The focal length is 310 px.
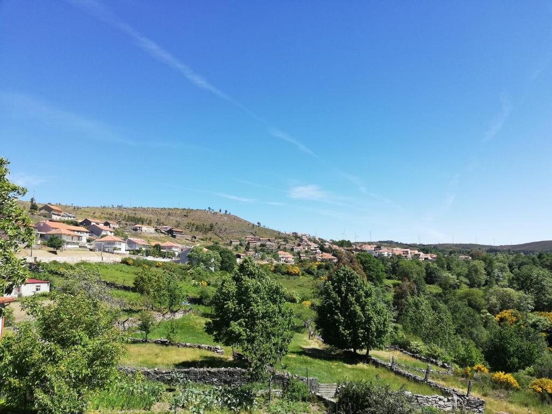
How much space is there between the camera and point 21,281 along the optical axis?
9.97 meters

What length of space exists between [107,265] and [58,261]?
9.04 meters

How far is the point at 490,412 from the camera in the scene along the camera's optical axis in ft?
64.1

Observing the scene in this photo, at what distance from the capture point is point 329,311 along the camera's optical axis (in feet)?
111

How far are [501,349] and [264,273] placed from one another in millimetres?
35908

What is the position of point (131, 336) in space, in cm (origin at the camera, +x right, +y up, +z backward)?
(-1498, -1336, -3253)

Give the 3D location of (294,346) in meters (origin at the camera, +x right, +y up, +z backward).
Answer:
(2.03, -15.72, -35.34)

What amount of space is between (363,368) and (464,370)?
11613 millimetres

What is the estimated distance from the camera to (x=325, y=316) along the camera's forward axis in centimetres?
3384

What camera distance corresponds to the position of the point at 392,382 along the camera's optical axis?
23781 mm

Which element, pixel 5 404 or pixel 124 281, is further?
pixel 124 281

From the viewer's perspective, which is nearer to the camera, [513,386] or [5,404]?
[5,404]

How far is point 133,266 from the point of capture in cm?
7331

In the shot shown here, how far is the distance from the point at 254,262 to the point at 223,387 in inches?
378

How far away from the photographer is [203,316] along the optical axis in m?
45.0

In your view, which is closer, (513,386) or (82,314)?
(82,314)

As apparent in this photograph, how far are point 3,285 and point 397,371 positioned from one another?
2849cm

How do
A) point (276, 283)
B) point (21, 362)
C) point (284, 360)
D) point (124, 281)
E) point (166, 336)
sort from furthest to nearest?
1. point (124, 281)
2. point (166, 336)
3. point (284, 360)
4. point (276, 283)
5. point (21, 362)

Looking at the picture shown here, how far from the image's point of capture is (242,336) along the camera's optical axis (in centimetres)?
1842

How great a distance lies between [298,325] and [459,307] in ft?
133

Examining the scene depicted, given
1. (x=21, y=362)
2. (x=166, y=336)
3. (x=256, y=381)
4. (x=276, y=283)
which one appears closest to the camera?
(x=21, y=362)

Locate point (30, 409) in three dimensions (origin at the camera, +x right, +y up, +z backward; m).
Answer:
(-9.00, -7.42, -11.52)

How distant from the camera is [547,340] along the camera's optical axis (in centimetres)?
5806
